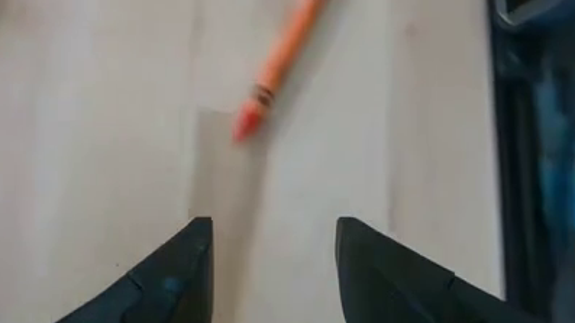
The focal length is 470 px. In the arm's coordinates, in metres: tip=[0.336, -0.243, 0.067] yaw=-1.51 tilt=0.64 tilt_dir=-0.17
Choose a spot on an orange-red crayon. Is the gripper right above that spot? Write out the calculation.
Orange-red crayon: pixel (274, 70)
Spot straight below the gripper: (232, 261)
Offset right in the image ≈ 0.016 m
Offset up in the image ≈ 0.076 m
Image right, in the arm's axes = (cos(yaw), sin(yaw)) = (cos(-1.51), sin(-1.51)) = (0.061, -0.998)
Image up, in the arm's axes = (-sin(yaw), cos(yaw)) = (0.998, 0.061)
Move = offset right × image right + offset up × image up = 0.016 × (0.061, -0.998) + 0.076 × (0.998, 0.061) = (0.077, -0.011) m
Goal = tip + move = (0.336, -0.243) + (0.077, -0.011) = (0.413, -0.254) m
Length of the move = √(0.077² + (-0.011)²) = 0.078 m
Lined up (within 0.02 m)? 0.078 ≥ 0.02, so no
